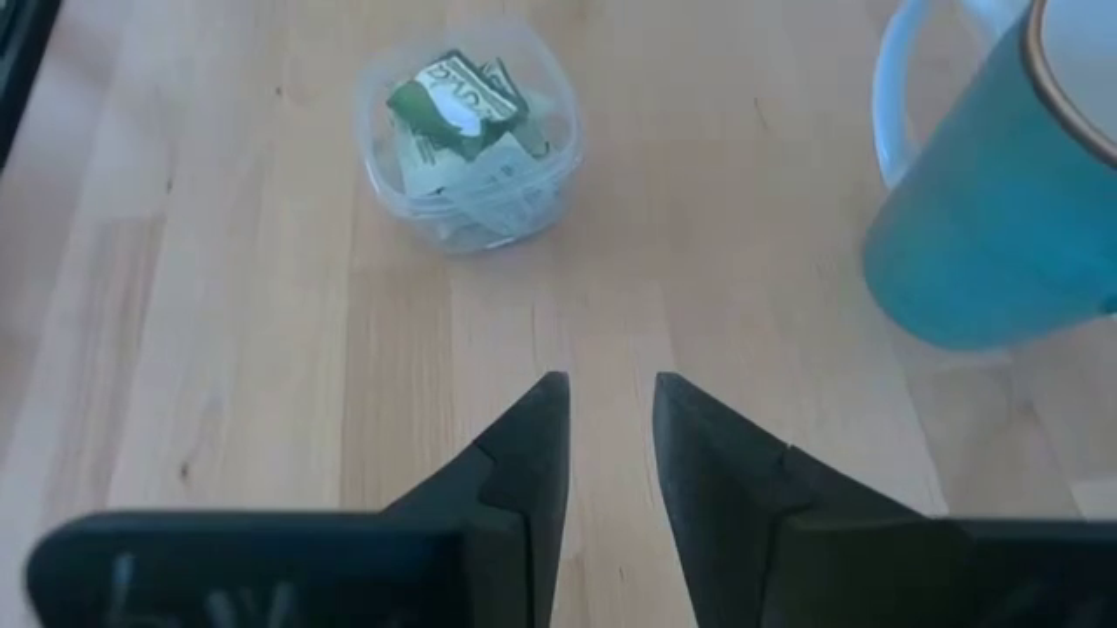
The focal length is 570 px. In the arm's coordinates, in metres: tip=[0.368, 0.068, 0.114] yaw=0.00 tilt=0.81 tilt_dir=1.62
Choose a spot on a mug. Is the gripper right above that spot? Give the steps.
Mug: at (990, 241)
Spot straight below the gripper: (602, 498)
Offset right in the image ≈ 0.126 m
Offset up in the image ≈ 0.068 m
Image right, in the arm's axes = (cos(yaw), sin(yaw)) = (cos(0.00), sin(0.00)) = (1.000, 0.000)
Image up, in the arm's axes = (-sin(yaw), cos(yaw)) = (0.000, 1.000)
Move = offset right × image right + offset up × image up = 0.126 × (1.000, 0.000) + 0.068 × (0.000, 1.000) = (0.126, 0.068) m
Target = tip + move = (0.368, 0.068) + (0.126, 0.068) = (0.494, 0.136) m
Length of the move = √(0.126² + 0.068²) = 0.143 m
Lined up (within 0.02 m)? 0.143 ≥ 0.02, so no
